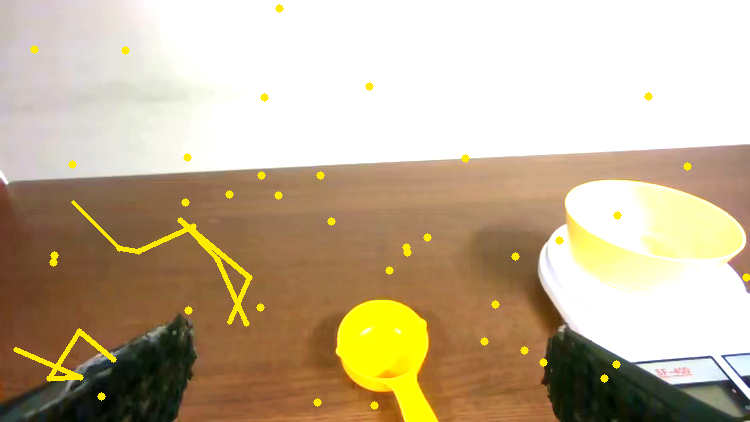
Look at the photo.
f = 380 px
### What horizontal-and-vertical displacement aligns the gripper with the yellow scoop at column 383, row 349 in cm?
Right by 0.7 cm / down by 15.5 cm

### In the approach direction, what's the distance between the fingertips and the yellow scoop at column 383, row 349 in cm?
Around 14.8 cm

